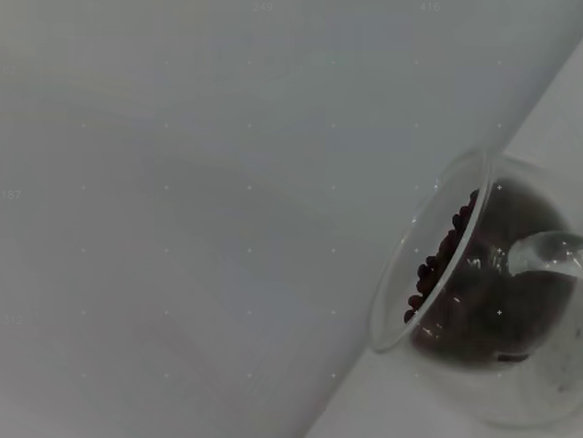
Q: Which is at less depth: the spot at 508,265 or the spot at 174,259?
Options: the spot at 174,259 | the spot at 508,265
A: the spot at 508,265
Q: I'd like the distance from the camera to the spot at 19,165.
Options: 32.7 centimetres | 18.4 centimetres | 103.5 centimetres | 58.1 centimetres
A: 58.1 centimetres
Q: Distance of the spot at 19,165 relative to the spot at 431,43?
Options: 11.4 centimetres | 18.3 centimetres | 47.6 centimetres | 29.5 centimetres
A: 29.5 centimetres
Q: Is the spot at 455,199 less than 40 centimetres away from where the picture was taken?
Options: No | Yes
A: Yes
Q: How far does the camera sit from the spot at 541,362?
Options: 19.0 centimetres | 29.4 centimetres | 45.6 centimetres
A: 29.4 centimetres
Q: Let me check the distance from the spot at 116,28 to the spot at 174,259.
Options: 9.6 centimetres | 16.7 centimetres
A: 16.7 centimetres
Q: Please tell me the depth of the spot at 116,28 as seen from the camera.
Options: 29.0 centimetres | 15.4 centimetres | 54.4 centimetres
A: 54.4 centimetres
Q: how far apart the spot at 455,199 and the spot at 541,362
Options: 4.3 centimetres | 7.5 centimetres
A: 7.5 centimetres
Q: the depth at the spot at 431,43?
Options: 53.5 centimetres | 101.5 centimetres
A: 53.5 centimetres
